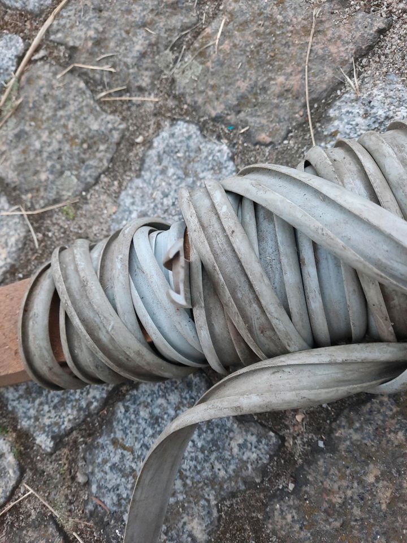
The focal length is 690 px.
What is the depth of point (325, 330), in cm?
38.7
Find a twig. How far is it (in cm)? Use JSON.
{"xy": [306, 72], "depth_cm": 49.7}
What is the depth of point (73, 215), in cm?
54.1
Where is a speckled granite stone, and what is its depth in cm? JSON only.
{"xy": [173, 172], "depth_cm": 52.3}
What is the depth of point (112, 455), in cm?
48.6
